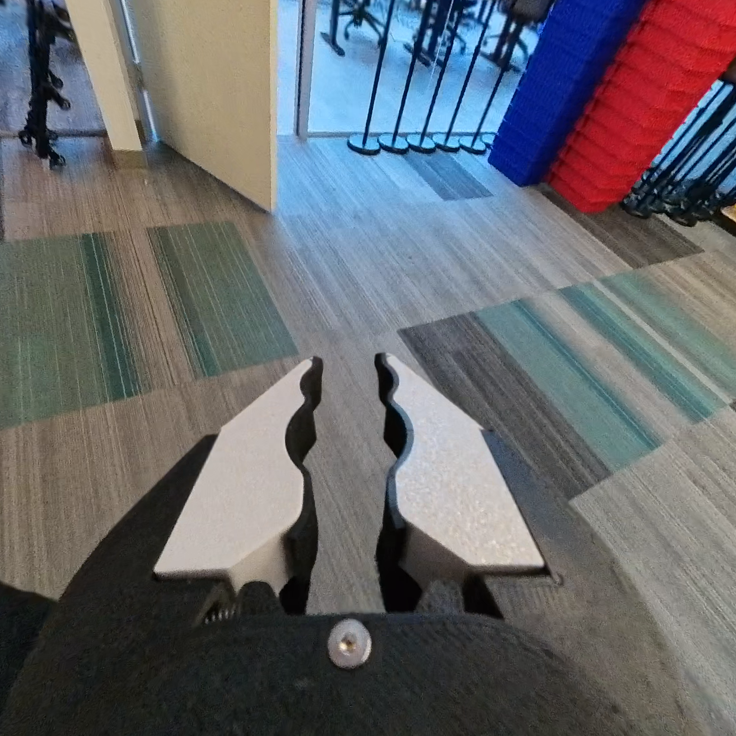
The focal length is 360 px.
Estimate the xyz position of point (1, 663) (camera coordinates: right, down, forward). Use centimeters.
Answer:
(-30.8, 24.9, 27.8)

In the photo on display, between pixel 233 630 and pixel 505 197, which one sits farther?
pixel 505 197

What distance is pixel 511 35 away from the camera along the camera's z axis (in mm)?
3858

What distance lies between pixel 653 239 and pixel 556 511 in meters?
3.52

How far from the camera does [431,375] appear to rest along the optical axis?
1533 mm

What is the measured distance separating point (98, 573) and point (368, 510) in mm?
1150

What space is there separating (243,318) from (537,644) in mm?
1569

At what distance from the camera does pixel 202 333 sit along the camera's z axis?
140.9cm

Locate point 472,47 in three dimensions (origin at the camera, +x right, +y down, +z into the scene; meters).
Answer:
(1.282, -3.970, 4.891)

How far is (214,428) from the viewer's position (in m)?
1.18

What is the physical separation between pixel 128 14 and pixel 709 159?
4.22m

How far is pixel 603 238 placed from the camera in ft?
8.67

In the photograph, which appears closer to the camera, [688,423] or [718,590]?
[718,590]

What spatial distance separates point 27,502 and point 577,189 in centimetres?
349.8

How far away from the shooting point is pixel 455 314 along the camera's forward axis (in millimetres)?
1811

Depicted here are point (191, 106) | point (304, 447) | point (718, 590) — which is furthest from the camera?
point (191, 106)

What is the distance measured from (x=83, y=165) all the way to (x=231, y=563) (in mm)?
2557

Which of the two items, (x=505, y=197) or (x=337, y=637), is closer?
(x=337, y=637)

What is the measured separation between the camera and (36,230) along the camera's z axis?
5.081 feet

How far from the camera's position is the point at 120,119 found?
176.3 centimetres

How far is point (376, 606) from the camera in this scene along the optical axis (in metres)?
0.97

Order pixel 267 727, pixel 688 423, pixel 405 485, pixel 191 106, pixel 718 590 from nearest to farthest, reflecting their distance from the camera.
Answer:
pixel 267 727 → pixel 405 485 → pixel 718 590 → pixel 688 423 → pixel 191 106

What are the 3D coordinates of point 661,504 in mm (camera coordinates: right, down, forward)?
(1100, 524, 1381)
